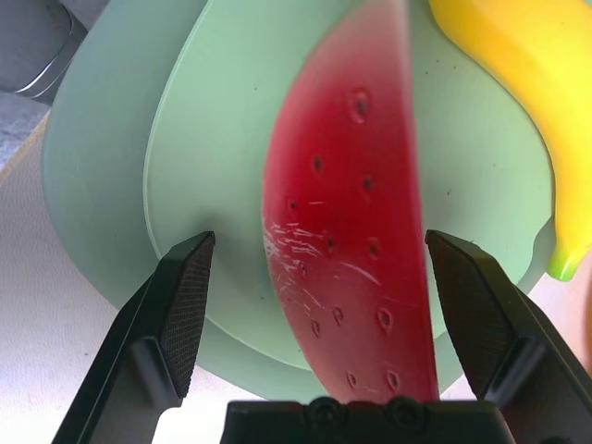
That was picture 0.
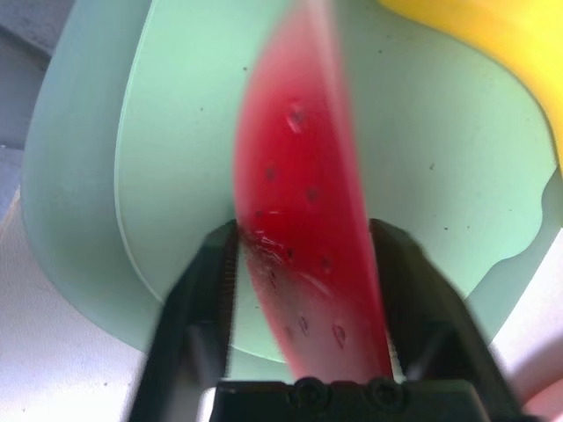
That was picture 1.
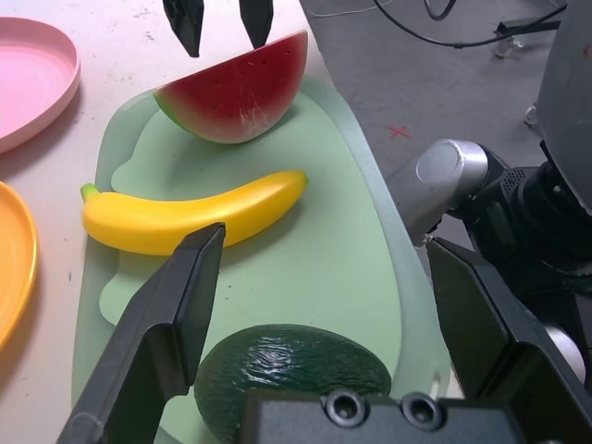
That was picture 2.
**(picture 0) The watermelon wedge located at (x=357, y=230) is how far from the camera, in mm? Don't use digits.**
ninety-six millimetres

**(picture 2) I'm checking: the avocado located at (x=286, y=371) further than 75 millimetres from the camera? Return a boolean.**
true

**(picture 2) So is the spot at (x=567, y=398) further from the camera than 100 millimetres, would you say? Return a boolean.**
false

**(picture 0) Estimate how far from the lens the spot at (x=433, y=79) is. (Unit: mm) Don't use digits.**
one hundred thirty-eight millimetres

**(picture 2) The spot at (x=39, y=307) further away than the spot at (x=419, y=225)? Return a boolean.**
false

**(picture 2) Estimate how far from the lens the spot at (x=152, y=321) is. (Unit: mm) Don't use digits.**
seventy-seven millimetres

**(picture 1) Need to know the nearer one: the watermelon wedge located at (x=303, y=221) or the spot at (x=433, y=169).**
the watermelon wedge located at (x=303, y=221)

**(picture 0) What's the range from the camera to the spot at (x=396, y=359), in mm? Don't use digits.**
ninety-five millimetres

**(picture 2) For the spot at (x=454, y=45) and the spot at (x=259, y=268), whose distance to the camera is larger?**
the spot at (x=454, y=45)

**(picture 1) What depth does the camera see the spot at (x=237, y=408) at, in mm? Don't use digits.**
fifty-nine millimetres

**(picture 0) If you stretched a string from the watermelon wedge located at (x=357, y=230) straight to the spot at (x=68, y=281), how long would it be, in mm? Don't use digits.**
one hundred one millimetres

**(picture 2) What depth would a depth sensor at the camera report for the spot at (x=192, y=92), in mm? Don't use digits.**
two hundred forty millimetres

